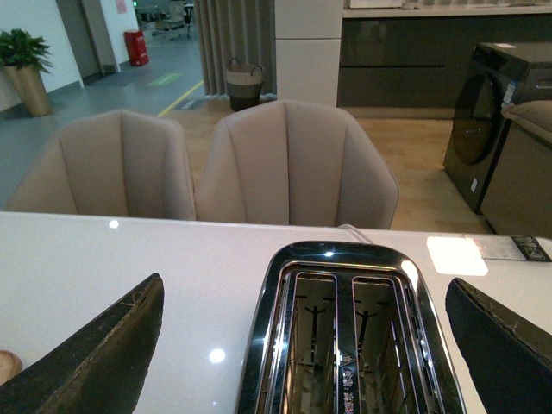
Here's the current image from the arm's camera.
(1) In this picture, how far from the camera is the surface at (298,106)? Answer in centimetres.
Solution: 86.9 cm
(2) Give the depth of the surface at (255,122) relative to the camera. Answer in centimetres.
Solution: 85.0 cm
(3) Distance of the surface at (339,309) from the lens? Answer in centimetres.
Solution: 29.3 cm
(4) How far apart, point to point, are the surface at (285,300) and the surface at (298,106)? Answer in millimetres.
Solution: 660 mm
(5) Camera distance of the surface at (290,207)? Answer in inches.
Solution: 36.5 in
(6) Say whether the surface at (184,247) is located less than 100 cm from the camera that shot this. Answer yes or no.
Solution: Yes
